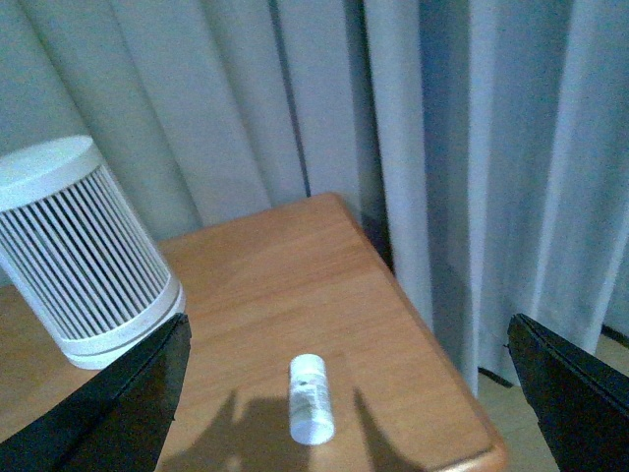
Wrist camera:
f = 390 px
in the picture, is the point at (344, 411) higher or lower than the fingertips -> lower
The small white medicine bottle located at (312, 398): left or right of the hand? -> left
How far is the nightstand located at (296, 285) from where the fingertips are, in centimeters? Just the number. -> 30.4
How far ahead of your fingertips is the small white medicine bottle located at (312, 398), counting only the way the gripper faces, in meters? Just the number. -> 0.096
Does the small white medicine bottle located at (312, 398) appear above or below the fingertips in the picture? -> below
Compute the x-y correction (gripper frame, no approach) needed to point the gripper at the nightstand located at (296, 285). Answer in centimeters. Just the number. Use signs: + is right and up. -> -2.8, -17.1
